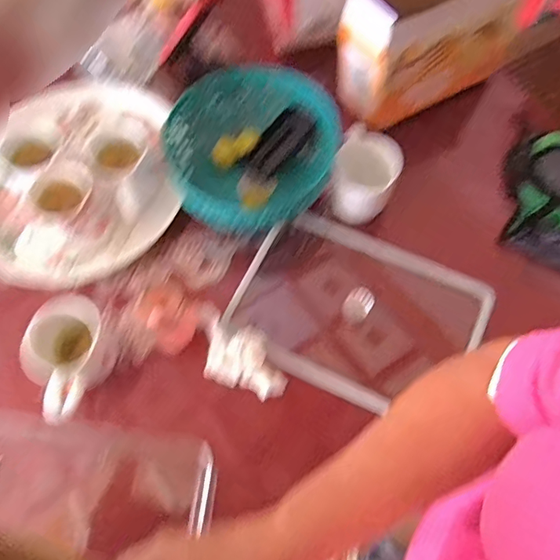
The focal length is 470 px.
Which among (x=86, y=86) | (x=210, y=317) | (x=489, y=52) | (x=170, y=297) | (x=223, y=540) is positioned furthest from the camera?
(x=86, y=86)

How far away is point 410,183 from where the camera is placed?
0.749 m

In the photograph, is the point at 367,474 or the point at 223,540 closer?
the point at 223,540

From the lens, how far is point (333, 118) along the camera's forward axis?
61.9cm

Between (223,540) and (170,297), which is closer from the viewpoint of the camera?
(223,540)

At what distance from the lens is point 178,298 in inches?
20.47

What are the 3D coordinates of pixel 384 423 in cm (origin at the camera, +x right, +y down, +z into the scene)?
(7.6, 10.5, 33.9)

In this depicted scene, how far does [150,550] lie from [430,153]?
64.6 cm

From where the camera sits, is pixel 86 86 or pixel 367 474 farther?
pixel 86 86

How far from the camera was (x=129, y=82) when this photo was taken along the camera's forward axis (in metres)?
0.723

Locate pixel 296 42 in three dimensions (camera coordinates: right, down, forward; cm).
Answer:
(2.7, -37.1, 74.3)

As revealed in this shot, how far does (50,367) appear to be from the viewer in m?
0.495

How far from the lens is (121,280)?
61.5cm

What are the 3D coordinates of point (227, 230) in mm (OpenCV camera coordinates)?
(-67, -63, 599)

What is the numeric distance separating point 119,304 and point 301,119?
342 millimetres

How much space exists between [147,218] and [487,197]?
519 mm

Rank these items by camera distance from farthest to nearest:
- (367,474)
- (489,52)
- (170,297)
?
1. (489,52)
2. (170,297)
3. (367,474)

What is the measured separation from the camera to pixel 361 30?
0.589m

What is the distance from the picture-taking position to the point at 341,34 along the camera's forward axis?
2.073 feet

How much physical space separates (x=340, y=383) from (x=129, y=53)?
2.029 ft

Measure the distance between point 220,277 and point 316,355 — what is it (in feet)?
0.579

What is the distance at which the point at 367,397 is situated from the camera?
0.532 meters

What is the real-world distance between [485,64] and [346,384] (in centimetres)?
47.4
